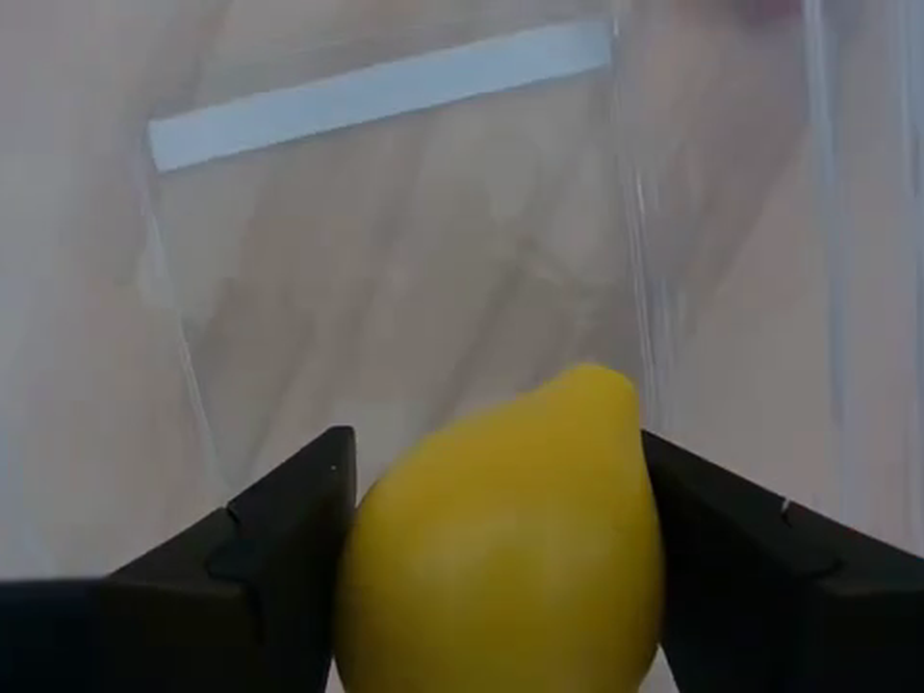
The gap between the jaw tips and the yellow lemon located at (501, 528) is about 38 mm.
